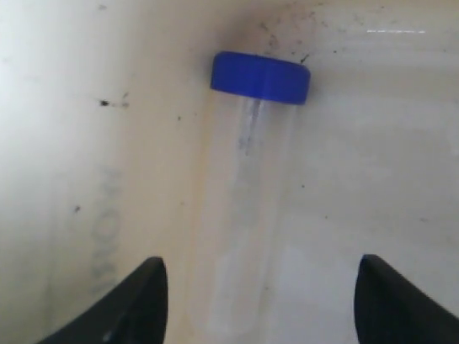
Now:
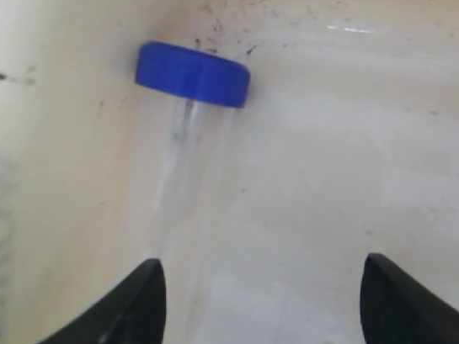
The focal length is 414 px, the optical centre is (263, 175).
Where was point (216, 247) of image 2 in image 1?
[283, 238]
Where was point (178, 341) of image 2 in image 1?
[253, 327]
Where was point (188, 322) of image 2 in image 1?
[261, 308]
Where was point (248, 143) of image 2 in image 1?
[309, 138]
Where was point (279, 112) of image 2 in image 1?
[338, 107]
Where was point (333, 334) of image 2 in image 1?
hidden
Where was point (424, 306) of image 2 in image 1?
on the gripper
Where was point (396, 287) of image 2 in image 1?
on the gripper
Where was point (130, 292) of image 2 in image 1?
on the gripper
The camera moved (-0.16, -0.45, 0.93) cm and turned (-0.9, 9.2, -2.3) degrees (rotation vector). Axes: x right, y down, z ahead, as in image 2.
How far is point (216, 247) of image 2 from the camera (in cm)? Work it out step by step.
In image 1: (283, 238)
Lens distortion: small
Without the rotation = (283, 238) rotated by (0.9, -9.2, 2.3) degrees = (214, 231)
Parallax in y = 231 - 247 = -16 px
Pixels from centre = 231 - 175 = 56 px
Depth = (focal length × move down - pixels from centre × move ahead) / parallax = (414 × (-0.45) - 56 × 0.93) / (-16) = (-186.3 - 52.08) / (-16) = -238.38 / (-16) = 14.9 cm
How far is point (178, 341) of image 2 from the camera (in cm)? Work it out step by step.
In image 1: (253, 327)
Lens distortion: small
Without the rotation = (253, 327) rotated by (0.9, -9.2, 2.3) degrees = (180, 320)
Parallax in y = 320 - 341 = -21 px
Pixels from centre = 320 - 175 = 145 px
Depth = (focal length × move down - pixels from centre × move ahead) / parallax = (414 × (-0.45) - 145 × 0.93) / (-21) = (-186.3 - 134.85) / (-21) = -321.15 / (-21) = 15.3 cm
